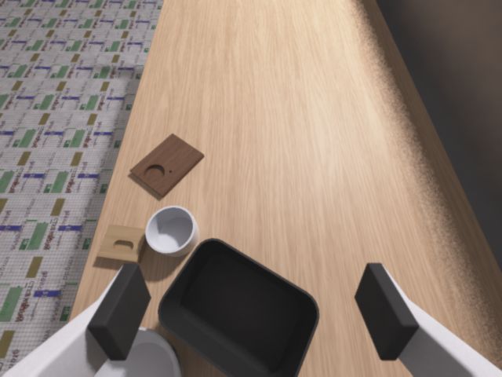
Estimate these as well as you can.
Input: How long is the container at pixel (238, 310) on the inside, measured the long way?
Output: approx. 6.9 inches
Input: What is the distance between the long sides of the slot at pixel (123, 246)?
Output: approx. 0.8 inches
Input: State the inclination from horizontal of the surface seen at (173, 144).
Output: approx. 0 degrees
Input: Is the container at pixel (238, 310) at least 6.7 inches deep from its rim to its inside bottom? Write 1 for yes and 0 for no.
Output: 0
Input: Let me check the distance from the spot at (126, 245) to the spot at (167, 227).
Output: approx. 2.9 inches
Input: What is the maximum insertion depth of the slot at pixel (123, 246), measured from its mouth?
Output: approx. 0.3 inches
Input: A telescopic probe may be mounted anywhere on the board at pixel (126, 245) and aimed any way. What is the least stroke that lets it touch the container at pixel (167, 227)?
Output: approx. 0.5 inches
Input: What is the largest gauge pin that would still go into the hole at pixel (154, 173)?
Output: approx. 1.7 inches
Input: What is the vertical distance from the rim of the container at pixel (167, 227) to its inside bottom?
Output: approx. 1.8 inches
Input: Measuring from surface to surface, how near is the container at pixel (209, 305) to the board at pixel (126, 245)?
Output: approx. 3.8 inches
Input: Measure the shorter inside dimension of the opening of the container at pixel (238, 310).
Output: approx. 4.6 inches
